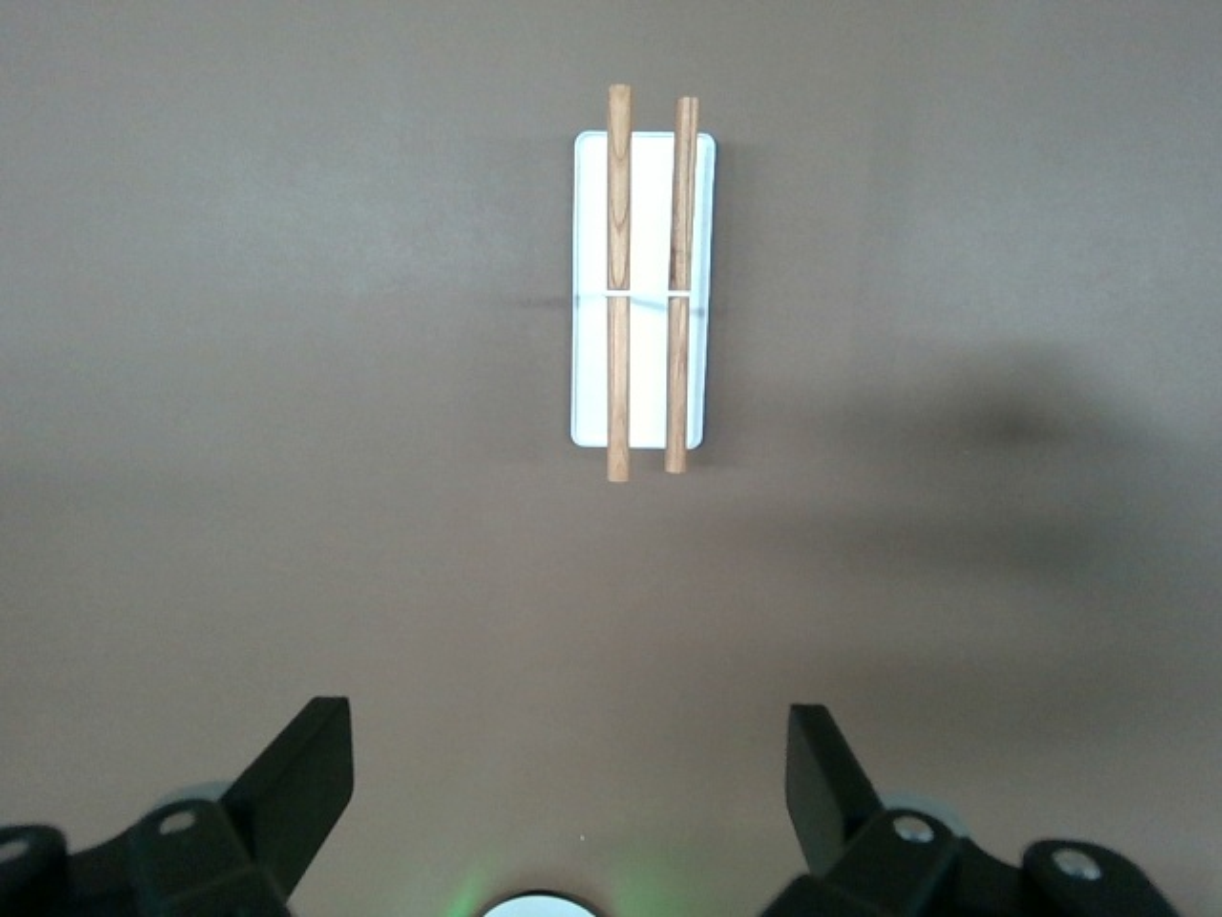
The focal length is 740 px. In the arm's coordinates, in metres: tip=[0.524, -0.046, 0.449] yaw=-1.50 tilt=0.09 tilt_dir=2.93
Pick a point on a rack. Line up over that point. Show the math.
Rack: at (644, 287)
Going straight down, the gripper lands at: (613, 477)
Offset right in the image ≈ 0.023 m
Offset up in the image ≈ 0.127 m
Image right, in the arm's axes = (cos(yaw), sin(yaw)) = (cos(-1.50), sin(-1.50)) = (0.071, -0.997)
Image up, in the arm's axes = (-sin(yaw), cos(yaw)) = (0.997, 0.071)
Move = offset right × image right + offset up × image up = 0.023 × (0.071, -0.997) + 0.127 × (0.997, 0.071) = (0.128, -0.014) m
Goal = tip + move = (0.524, -0.046) + (0.128, -0.014) = (0.652, -0.060) m
Length of the move = √(0.128² + (-0.014)²) = 0.129 m
Lined up already (within 0.02 m)? 0.129 ≥ 0.02, so no
